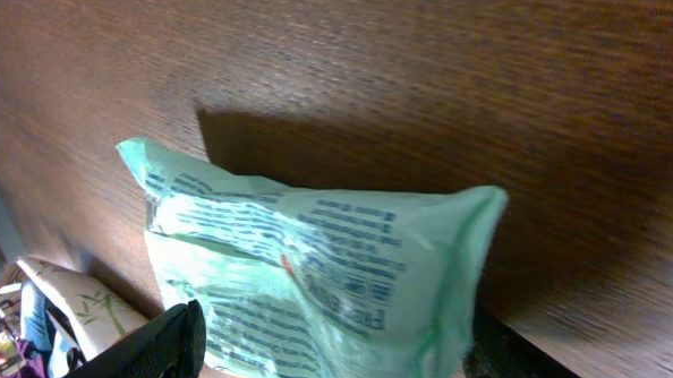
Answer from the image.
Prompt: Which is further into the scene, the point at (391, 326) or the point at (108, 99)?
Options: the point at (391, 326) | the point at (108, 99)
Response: the point at (108, 99)

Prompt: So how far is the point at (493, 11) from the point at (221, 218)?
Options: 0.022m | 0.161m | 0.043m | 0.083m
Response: 0.083m

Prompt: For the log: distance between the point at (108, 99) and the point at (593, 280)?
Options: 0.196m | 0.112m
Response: 0.196m

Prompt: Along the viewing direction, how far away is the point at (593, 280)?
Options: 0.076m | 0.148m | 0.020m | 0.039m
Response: 0.076m

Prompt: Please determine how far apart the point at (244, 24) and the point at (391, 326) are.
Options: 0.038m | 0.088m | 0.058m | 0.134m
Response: 0.088m

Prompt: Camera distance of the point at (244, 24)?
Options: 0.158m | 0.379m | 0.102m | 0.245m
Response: 0.102m

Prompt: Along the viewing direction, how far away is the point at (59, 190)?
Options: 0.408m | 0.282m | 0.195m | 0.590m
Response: 0.282m

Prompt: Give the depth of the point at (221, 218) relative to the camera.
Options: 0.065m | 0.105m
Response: 0.105m

